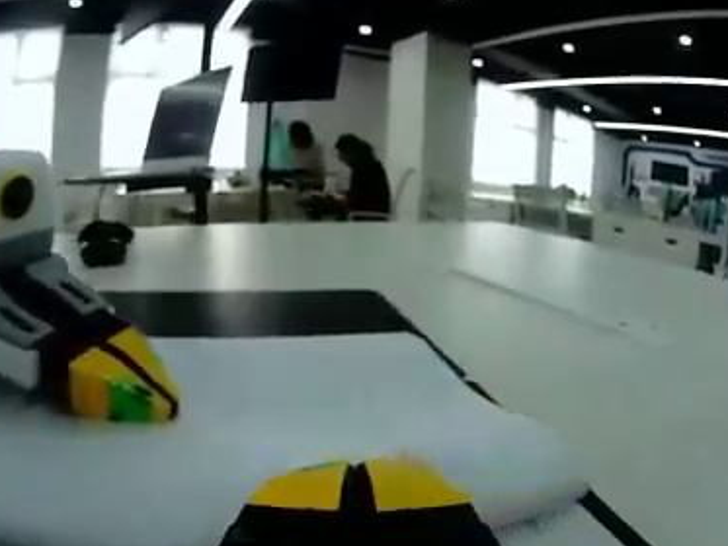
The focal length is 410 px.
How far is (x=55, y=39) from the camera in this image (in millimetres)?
3008

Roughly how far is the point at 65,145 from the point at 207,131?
4.00 m

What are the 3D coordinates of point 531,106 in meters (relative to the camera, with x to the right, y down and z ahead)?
(2.414, -2.388, 5.254)

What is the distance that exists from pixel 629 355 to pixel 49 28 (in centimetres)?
526.1

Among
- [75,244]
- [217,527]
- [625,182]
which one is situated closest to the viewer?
[217,527]

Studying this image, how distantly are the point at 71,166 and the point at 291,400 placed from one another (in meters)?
4.71

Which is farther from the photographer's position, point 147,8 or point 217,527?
point 147,8

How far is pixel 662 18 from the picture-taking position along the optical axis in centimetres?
251.2

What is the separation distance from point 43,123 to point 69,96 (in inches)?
15.90

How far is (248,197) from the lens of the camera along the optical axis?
2001 mm

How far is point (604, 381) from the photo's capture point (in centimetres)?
23.2

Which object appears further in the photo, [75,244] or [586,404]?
[75,244]

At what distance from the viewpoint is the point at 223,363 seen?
0.23 meters

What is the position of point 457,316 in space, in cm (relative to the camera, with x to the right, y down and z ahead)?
(8.1, 3.8, 35.0)

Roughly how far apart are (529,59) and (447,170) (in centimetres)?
209.9

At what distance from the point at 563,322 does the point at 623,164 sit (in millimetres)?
6436

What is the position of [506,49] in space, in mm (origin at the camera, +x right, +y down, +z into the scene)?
(1816, -2825, 4477)

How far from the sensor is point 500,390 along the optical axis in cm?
22.2

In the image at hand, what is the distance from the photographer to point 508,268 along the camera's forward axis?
1.838 feet

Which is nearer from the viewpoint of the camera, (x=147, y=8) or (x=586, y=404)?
(x=586, y=404)

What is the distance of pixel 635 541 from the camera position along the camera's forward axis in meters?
0.10

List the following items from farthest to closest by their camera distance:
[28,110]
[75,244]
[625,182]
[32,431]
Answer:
1. [625,182]
2. [28,110]
3. [75,244]
4. [32,431]

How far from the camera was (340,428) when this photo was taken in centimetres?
17.9
